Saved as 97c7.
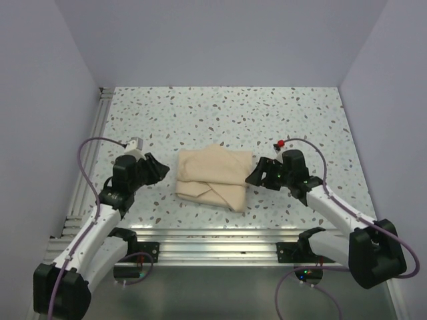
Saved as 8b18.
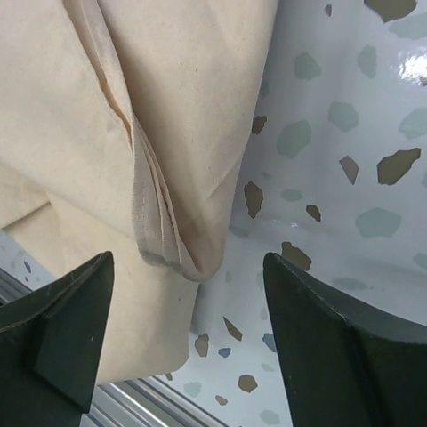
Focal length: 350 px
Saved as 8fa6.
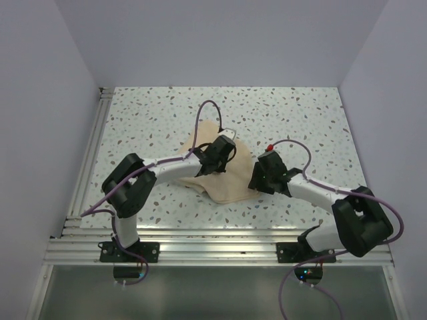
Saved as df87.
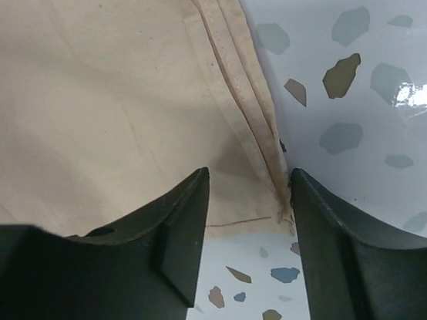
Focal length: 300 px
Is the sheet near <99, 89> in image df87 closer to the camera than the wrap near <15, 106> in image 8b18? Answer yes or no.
Yes.

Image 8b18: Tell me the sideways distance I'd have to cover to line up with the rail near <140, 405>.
Left by 44 mm.

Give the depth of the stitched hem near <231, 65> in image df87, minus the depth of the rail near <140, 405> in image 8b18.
-174 mm.

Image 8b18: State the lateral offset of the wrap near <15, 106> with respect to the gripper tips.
Left by 101 mm.

